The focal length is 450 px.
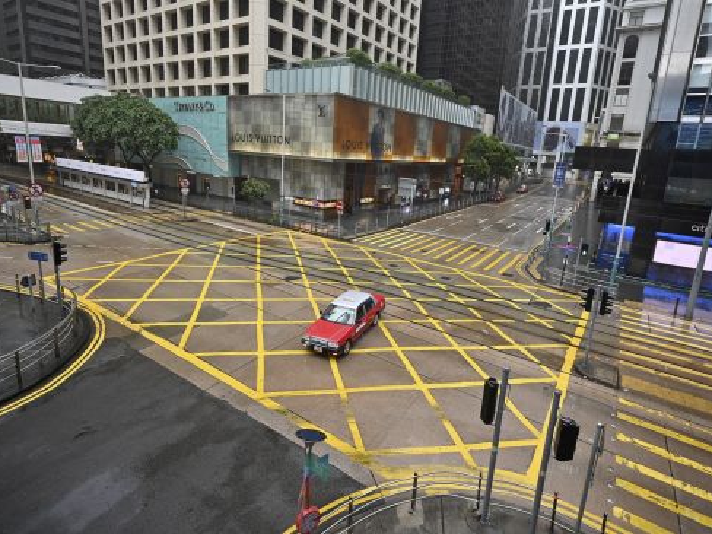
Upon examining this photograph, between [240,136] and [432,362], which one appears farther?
[240,136]

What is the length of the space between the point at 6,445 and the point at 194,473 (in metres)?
4.42

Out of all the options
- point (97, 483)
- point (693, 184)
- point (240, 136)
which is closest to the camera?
point (97, 483)

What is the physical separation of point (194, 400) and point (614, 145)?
63.7 meters

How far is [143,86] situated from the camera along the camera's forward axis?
67.4 metres

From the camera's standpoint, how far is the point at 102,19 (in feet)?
234

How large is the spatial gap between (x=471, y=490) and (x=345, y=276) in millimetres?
16754

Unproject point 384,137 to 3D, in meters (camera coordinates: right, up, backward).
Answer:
(3.23, 14.32, -49.91)

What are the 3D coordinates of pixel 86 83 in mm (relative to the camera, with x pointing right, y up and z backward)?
(-47149, 32186, -81302)

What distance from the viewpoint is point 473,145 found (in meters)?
63.8

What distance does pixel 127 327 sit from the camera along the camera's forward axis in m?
17.0

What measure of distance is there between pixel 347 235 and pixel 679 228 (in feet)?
75.1

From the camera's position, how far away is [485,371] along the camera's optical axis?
14.9m

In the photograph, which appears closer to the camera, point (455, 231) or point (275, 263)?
point (275, 263)

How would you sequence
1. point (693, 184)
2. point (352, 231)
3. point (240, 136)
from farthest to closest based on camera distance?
point (240, 136) > point (352, 231) > point (693, 184)

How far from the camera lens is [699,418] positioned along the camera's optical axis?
509 inches

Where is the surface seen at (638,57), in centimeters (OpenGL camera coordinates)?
(3761, 2785, -5844)

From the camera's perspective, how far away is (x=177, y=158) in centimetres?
5590

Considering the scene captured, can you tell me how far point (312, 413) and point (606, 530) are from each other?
7.13 meters

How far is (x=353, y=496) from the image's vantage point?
9.24 m

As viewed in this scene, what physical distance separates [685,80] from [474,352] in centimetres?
2342

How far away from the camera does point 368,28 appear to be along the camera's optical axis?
6804 cm

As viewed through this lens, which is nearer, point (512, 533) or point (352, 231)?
point (512, 533)
